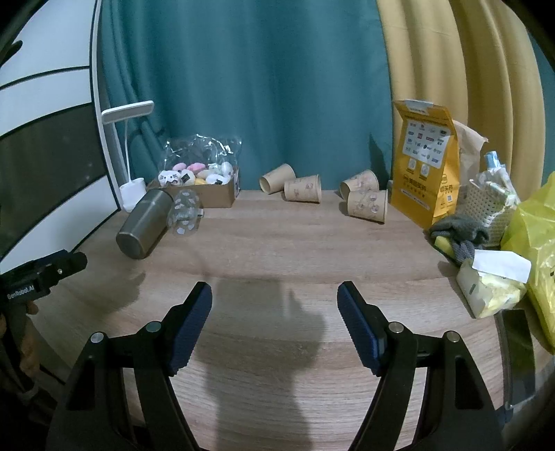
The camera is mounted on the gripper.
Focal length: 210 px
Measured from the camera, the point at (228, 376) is 18.8 cm away.
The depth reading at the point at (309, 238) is 39.8 cm.
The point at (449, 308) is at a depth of 21.3 cm.
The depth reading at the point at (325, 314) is 25.4 cm.
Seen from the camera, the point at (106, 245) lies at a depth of 40.9 cm.
